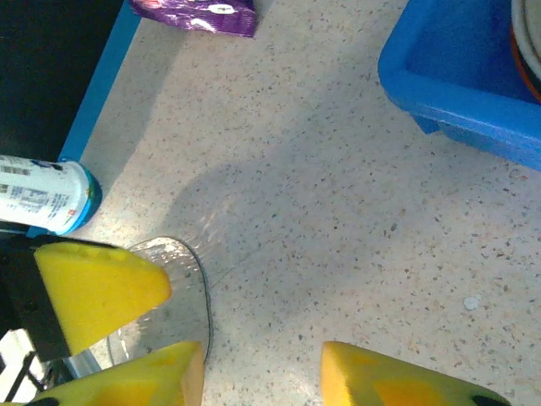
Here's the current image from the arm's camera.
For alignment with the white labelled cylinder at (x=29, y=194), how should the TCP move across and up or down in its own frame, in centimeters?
It's 24.3 centimeters left and 6.7 centimeters down.
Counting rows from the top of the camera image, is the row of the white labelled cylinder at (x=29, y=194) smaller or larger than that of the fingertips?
The row number is smaller for the white labelled cylinder at (x=29, y=194).
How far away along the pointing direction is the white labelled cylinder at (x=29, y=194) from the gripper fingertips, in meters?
0.286 meters from the fingertips.
